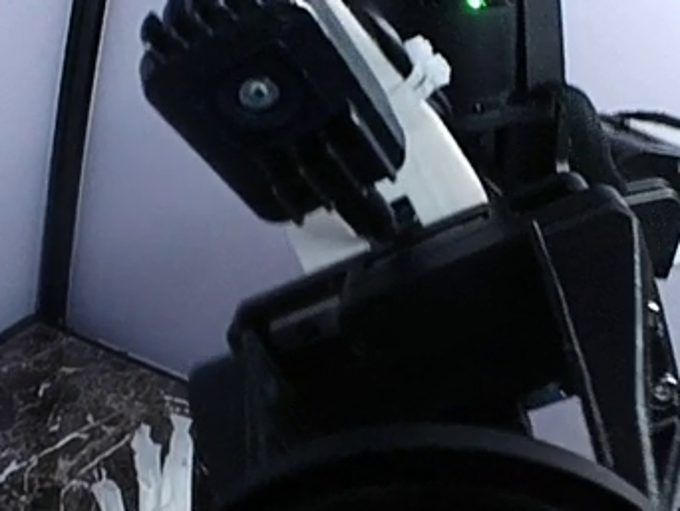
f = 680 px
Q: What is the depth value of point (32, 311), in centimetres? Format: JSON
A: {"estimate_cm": 84.9}
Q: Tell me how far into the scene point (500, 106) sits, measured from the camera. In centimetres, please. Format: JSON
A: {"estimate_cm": 21.5}
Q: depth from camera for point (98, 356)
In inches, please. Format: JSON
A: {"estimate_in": 30.3}
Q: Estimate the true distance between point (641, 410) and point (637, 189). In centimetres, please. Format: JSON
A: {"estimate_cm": 15.0}
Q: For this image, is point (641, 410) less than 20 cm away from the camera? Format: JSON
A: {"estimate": true}
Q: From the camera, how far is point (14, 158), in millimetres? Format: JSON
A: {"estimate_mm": 724}
